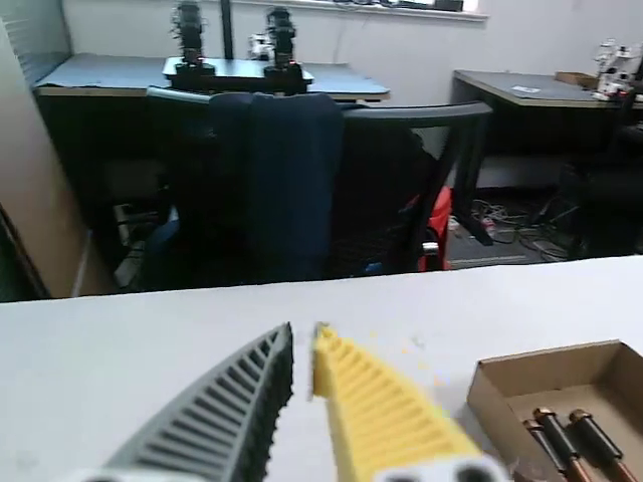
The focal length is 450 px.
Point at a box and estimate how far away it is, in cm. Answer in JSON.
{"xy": [581, 79], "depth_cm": 214.0}
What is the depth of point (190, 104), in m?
0.518
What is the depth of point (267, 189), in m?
0.510
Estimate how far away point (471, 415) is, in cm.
37.7
